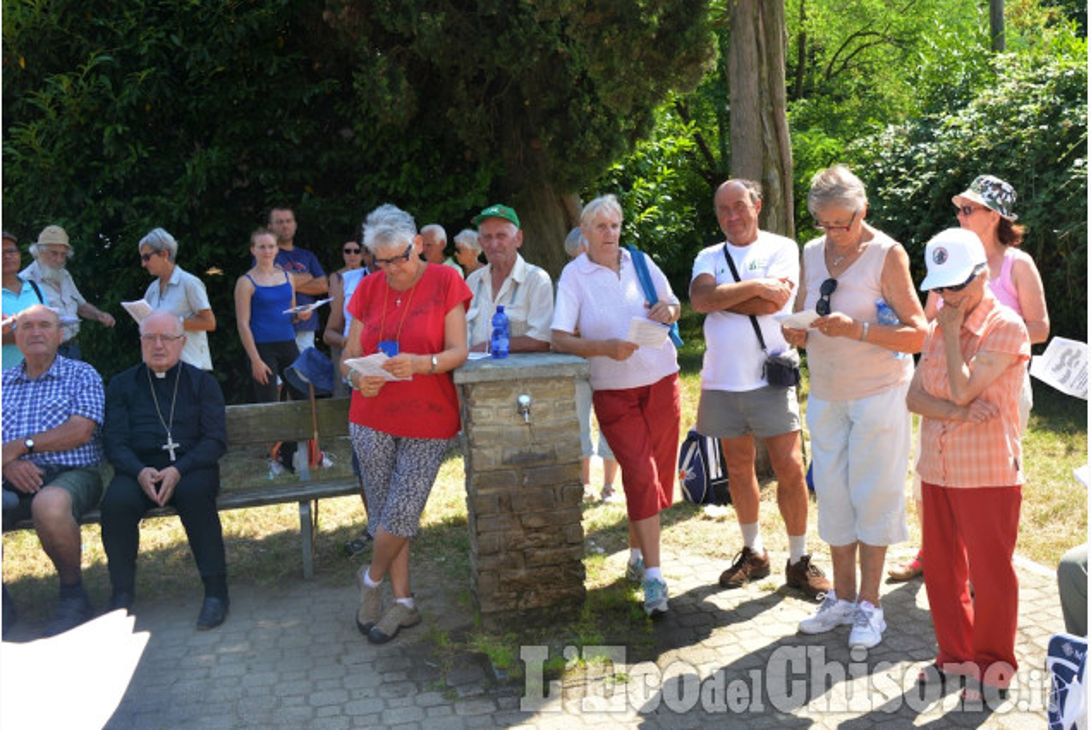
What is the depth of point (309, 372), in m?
6.277
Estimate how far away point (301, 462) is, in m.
6.848
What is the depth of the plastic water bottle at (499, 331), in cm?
542.6
